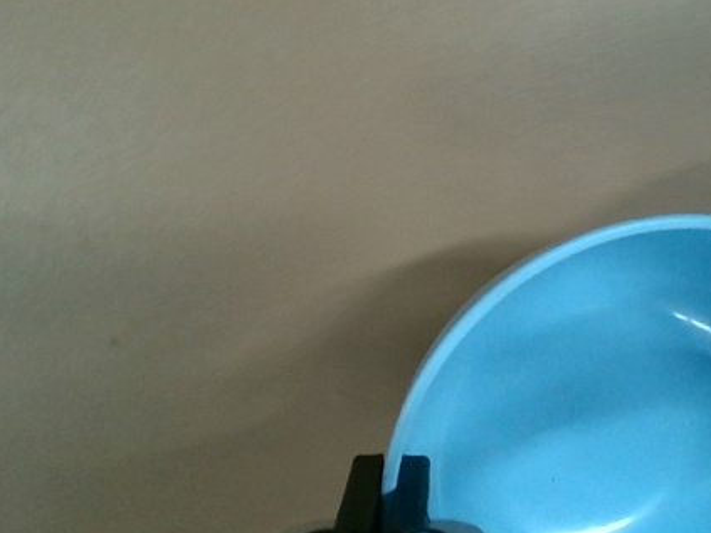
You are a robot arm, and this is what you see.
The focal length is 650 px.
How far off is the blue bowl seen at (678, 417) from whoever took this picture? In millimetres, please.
171

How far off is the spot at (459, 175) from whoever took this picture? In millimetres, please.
208

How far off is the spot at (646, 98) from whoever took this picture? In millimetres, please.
203

